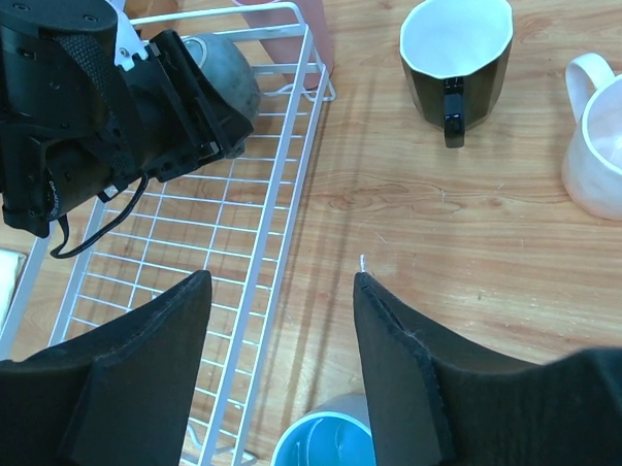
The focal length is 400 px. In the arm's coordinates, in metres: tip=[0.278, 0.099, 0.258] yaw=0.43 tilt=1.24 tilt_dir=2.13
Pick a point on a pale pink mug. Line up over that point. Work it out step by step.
Pale pink mug: at (308, 3)
Spot straight below the gripper: (385, 339)
Offset right in the picture: about -0.032 m
Offset up in the picture: about 0.302 m
Picture right, in the arm's axes = (cos(yaw), sin(yaw)) = (cos(0.43), sin(0.43)) = (0.909, 0.417)
Picture up, in the arm's axes = (-sin(yaw), cos(yaw)) = (-0.417, 0.909)
Move = offset right * picture right + offset up * picture up = -0.032 * (0.909, 0.417) + 0.302 * (-0.417, 0.909) = (-0.155, 0.261) m
New position = tip + move = (0.278, 0.099) + (-0.155, 0.261) = (0.123, 0.360) m
Length of the move = sqrt((-0.155)^2 + 0.261^2) = 0.304 m
Lined up before the move (within 0.02 m)? 0.304 >= 0.02, so no
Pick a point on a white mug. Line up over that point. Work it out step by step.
White mug: at (597, 158)
Spot straight below the gripper: (385, 339)
Offset right in the picture: about 0.164 m
Offset up in the picture: about 0.105 m
Picture right, in the arm's axes = (cos(yaw), sin(yaw)) = (cos(0.43), sin(0.43)) = (0.909, 0.417)
Picture up, in the arm's axes = (-sin(yaw), cos(yaw)) = (-0.417, 0.909)
Move = offset right * picture right + offset up * picture up = 0.164 * (0.909, 0.417) + 0.105 * (-0.417, 0.909) = (0.105, 0.164) m
New position = tip + move = (0.278, 0.099) + (0.105, 0.164) = (0.383, 0.263) m
Length of the move = sqrt(0.105^2 + 0.164^2) = 0.195 m
Lined up before the move (within 0.02 m)? 0.195 >= 0.02, so no
